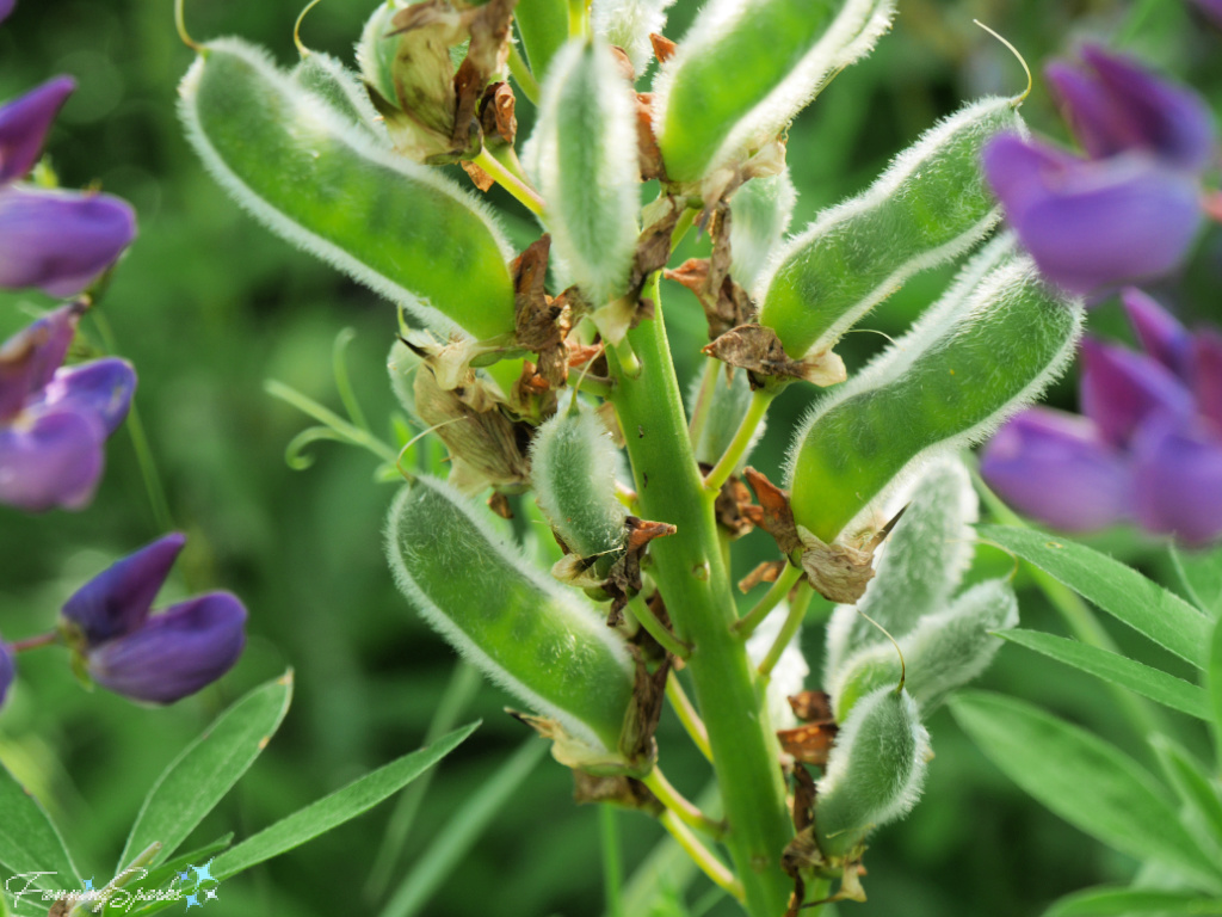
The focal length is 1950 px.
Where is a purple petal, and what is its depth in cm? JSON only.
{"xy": [1093, 214], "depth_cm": 12.6}
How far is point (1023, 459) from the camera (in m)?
0.135
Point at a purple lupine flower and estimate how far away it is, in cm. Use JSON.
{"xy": [159, 635], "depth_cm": 16.6}
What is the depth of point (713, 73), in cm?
16.0
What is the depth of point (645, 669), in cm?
17.6
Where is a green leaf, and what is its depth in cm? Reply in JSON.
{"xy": [338, 806], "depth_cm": 16.8}
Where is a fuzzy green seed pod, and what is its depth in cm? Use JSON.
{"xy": [346, 194], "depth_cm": 16.3}
